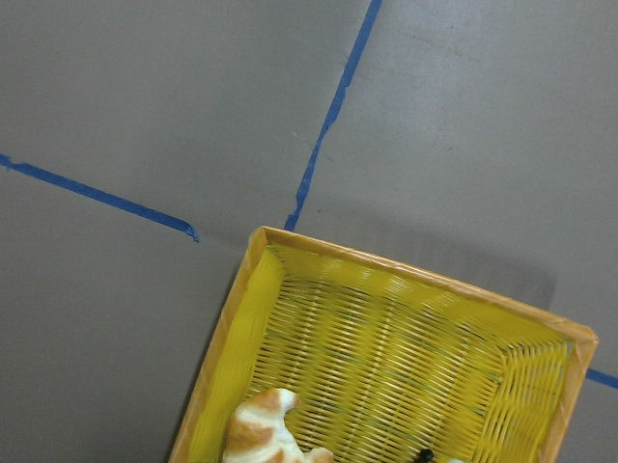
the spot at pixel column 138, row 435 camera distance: 413 millimetres
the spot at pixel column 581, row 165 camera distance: 425 millimetres
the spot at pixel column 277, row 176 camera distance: 422 millimetres
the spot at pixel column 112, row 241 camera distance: 419 millimetres
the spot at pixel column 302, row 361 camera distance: 404 millimetres
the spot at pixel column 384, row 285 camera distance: 380 millimetres
